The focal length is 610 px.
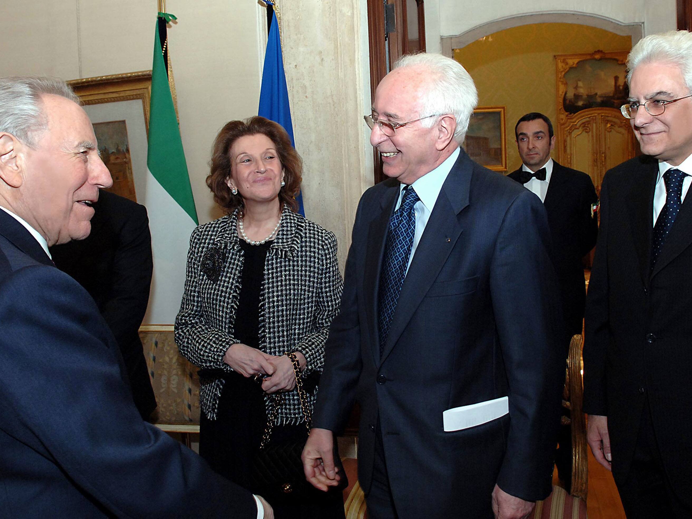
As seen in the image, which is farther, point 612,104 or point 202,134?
point 612,104

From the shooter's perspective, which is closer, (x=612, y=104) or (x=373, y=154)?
(x=373, y=154)

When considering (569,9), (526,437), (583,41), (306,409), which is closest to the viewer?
(526,437)

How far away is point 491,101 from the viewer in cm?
1186

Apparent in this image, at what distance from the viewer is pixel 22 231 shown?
3.97 ft

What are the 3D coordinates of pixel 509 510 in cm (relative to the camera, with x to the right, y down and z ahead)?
(45, 69, 169)

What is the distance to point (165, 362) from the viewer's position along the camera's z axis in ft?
11.6

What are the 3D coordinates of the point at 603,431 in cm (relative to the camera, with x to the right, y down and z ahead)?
(89, 60, 212)

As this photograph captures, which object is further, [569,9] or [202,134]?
[569,9]

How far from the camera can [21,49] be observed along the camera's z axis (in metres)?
4.29

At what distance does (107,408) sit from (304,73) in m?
2.93

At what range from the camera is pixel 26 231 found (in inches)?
48.0

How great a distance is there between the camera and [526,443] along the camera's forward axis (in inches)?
65.9

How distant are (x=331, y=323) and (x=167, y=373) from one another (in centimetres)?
159

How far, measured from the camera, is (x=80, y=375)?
110 centimetres

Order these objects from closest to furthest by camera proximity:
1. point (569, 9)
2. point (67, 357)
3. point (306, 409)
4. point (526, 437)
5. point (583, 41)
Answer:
point (67, 357) < point (526, 437) < point (306, 409) < point (569, 9) < point (583, 41)

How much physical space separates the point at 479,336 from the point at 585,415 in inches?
55.5

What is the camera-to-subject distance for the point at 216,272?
2.64 metres

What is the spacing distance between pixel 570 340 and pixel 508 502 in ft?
4.92

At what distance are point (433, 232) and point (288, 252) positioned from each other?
3.18 feet

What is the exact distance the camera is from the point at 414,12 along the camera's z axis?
159 inches

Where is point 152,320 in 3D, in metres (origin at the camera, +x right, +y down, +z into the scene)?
(-1.19, 0.38, 3.73)

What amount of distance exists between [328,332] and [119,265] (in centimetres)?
102
